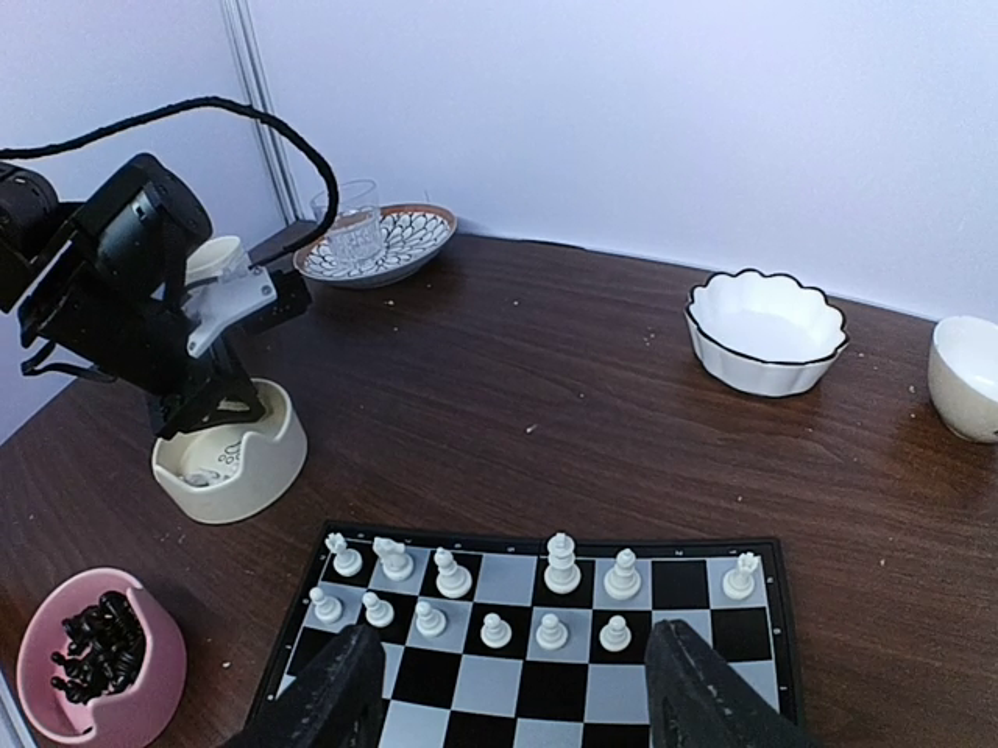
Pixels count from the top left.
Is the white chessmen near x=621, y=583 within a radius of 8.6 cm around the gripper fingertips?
no
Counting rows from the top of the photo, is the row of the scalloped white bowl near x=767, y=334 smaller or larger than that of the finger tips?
The row number is smaller for the scalloped white bowl near x=767, y=334.
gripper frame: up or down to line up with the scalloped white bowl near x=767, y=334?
Shift down.
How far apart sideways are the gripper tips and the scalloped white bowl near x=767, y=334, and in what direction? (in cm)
23.0 cm to the right, roughly.
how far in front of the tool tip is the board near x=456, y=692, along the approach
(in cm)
The board near x=456, y=692: 8.2 cm.
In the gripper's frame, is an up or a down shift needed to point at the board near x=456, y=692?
For pointing at the board near x=456, y=692, the required vertical shift in gripper coordinates is down.
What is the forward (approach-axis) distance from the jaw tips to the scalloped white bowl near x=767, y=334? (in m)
Close to 0.349 m.
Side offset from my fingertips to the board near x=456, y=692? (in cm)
From here, 2.7 cm to the left.
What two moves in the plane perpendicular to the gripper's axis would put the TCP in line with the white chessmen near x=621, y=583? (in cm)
You'd move 5.8 cm to the right and 11.9 cm down.
